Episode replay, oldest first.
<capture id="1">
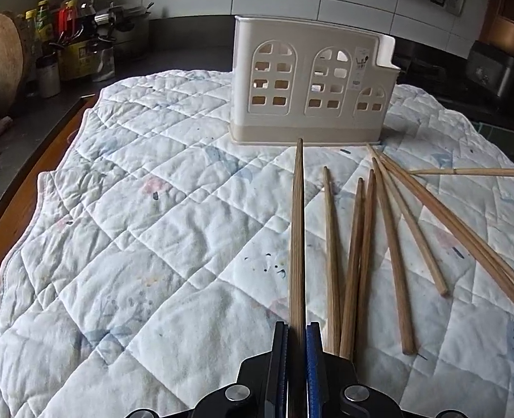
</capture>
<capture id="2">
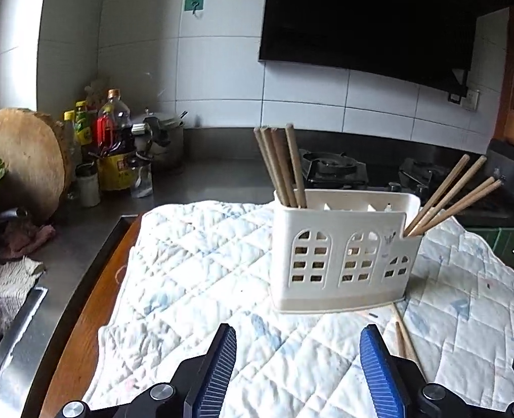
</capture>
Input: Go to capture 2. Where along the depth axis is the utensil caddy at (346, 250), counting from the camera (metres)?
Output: 0.344
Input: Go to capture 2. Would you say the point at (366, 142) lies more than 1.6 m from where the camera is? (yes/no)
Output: no
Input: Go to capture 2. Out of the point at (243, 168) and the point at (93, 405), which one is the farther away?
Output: point at (243, 168)
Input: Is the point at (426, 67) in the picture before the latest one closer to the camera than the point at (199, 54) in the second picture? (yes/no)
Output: yes
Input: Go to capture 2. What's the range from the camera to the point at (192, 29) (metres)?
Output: 1.015
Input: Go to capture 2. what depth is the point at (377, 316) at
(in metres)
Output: 0.367
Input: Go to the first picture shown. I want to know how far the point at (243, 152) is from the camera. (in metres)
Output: 0.338
